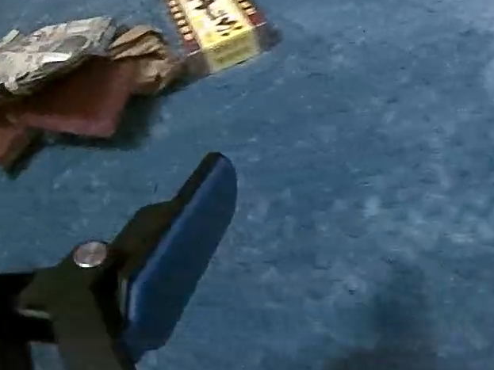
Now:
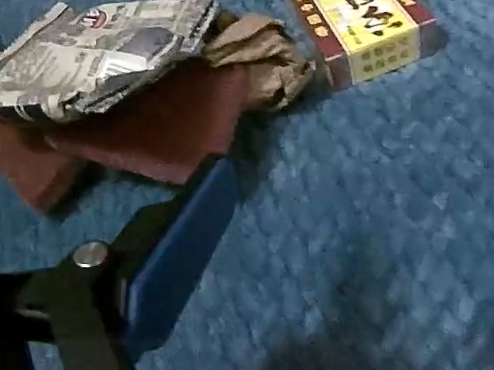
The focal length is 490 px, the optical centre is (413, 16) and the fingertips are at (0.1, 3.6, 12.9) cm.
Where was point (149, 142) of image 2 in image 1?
[74, 110]
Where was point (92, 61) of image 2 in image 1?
[36, 59]
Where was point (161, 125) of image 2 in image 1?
[81, 99]
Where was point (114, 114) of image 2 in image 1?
[51, 91]
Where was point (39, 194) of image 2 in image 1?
[1, 154]
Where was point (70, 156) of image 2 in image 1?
[23, 127]
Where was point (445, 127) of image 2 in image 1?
[266, 95]
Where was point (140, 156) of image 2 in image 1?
[67, 117]
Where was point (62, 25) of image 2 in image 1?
[16, 42]
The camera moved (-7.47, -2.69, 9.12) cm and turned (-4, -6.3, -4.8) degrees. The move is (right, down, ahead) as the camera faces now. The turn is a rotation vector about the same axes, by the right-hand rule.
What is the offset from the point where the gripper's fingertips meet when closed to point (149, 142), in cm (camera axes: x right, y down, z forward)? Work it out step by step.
Match in image 1: (74, 110)
Lens distortion: noticeable, but triangulation still works here
Without the rotation = (74, 110) rotated by (4, 6.3, 4.8) degrees = (146, 46)
Parallax in y = 46 - 142 = -96 px
Pixels from centre = 46 - 16 = 30 px
Depth = (focal length × move down - pixels from centre × move ahead) / parallax = (490 × (-2.69) - 30 × 9.12) / (-96) = (-1318.1 - 273.6) / (-96) = -1591.7 / (-96) = 16.6 cm
Right of the camera ≈ -10.3 cm
Down from the camera ≈ 4.9 cm
Offset = (right, down, depth) - fingertips = (-10.3, 4.9, 16.6) - (0.1, 3.6, 12.9) = (-10.4, 1.3, 3.7) cm
If I closed now, would that point be between the fingertips? no
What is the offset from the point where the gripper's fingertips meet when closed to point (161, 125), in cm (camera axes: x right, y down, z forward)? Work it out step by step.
Match in image 1: (81, 99)
Lens distortion: noticeable, but triangulation still works here
Without the rotation = (81, 99) rotated by (4, 6.3, 4.8) degrees = (153, 36)
Parallax in y = 36 - 125 = -89 px
Pixels from centre = 36 - 16 = 20 px
Depth = (focal length × move down - pixels from centre × move ahead) / parallax = (490 × (-2.69) - 20 × 9.12) / (-89) = (-1318.1 - 182.4) / (-89) = -1500.5 / (-89) = 16.9 cm
Right of the camera ≈ -9.8 cm
Down from the camera ≈ 4.2 cm
Offset = (right, down, depth) - fingertips = (-9.8, 4.2, 16.9) - (0.1, 3.6, 12.9) = (-9.9, 0.6, 4.0) cm
If I closed now, would that point be between the fingertips? no
